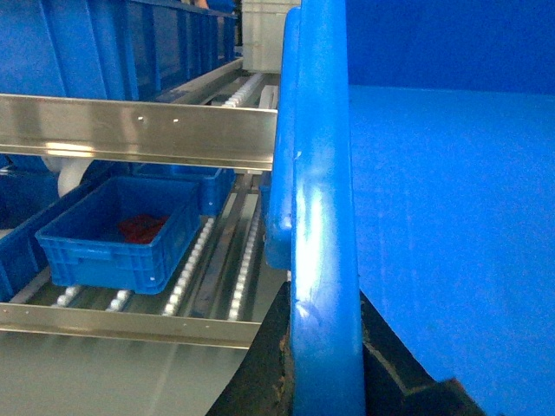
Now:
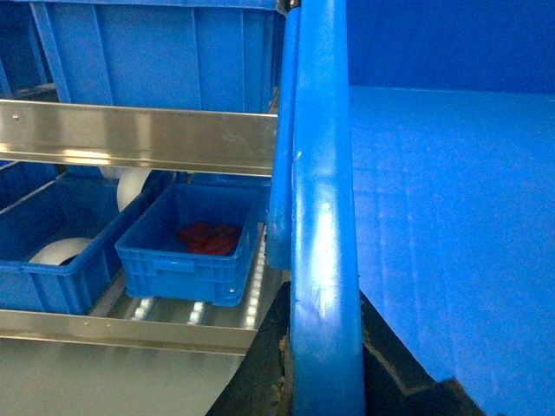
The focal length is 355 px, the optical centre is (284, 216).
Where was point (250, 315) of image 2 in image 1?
[170, 302]
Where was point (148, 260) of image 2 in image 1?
[67, 248]
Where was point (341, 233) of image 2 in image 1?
moved
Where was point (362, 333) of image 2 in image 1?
on the gripper
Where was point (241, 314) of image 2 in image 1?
[163, 301]
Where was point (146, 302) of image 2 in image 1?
[72, 290]
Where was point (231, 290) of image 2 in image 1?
[152, 278]
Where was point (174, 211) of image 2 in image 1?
[115, 203]
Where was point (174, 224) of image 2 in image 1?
[115, 216]
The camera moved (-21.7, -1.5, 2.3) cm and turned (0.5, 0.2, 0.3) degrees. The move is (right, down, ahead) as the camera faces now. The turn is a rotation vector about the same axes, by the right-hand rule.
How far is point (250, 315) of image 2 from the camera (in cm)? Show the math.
Match in image 1: (170, 302)
Lens distortion: small
Without the rotation = (170, 302) rotated by (-0.5, -0.2, -0.3) degrees = (169, 306)
Parallax in x = 169 - 250 = -81 px
Pixels from centre = 169 - 284 = -115 px
Depth = (focal length × move right - pixels from centre × move ahead) / parallax = (355 × (-21.7) - (-115) × 2.3) / (-81) = (-7703.5 - (-264.5)) / (-81) = -7439 / (-81) = 91.8 cm
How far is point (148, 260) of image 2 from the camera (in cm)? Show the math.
Match in image 1: (67, 248)
Lens distortion: small
Without the rotation = (67, 248) rotated by (-0.5, -0.2, -0.3) degrees = (65, 252)
Parallax in x = 65 - 148 = -83 px
Pixels from centre = 65 - 284 = -219 px
Depth = (focal length × move right - pixels from centre × move ahead) / parallax = (355 × (-21.7) - (-219) × 2.3) / (-83) = (-7703.5 - (-503.7)) / (-83) = -7199.8 / (-83) = 86.7 cm
